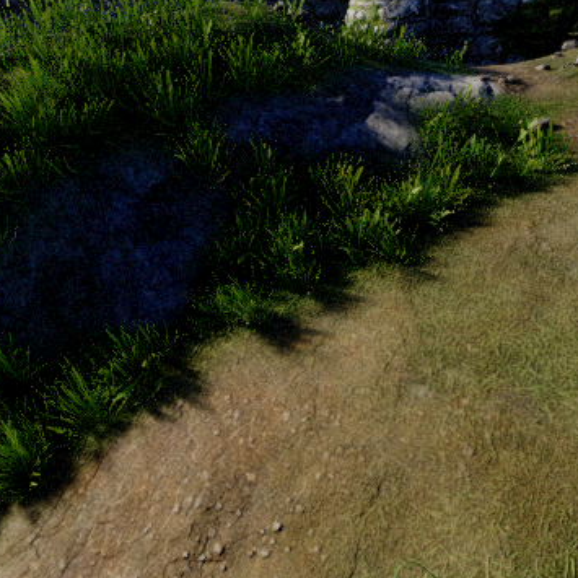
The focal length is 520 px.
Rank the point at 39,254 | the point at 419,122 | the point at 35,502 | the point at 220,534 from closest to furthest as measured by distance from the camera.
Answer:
the point at 220,534
the point at 35,502
the point at 39,254
the point at 419,122

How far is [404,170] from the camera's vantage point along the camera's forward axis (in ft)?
26.0

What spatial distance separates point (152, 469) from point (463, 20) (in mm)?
12938

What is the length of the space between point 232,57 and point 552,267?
5586 mm

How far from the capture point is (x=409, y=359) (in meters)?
5.57

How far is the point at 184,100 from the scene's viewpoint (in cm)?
746

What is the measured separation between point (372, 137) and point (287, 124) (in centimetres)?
137

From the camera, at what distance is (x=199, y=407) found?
5711 mm

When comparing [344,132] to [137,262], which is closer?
[137,262]

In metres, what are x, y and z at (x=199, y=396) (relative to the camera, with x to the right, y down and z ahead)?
(-0.97, 1.14, 5.82)

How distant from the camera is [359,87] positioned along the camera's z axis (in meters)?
8.61

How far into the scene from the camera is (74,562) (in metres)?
4.92

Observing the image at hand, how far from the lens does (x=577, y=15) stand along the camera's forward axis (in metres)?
12.1

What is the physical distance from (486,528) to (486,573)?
0.33 m

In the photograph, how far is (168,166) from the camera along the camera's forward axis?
7.39m

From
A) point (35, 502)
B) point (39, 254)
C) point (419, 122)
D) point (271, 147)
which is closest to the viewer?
point (35, 502)

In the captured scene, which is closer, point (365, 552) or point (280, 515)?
point (365, 552)

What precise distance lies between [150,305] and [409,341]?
322 centimetres

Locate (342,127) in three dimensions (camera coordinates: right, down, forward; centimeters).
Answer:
(86, -259, 806)

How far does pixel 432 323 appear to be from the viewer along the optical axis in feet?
19.2

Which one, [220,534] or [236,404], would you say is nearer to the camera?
[220,534]

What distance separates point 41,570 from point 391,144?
694cm

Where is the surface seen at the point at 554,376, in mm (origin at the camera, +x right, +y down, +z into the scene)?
(2513, 803, 5026)
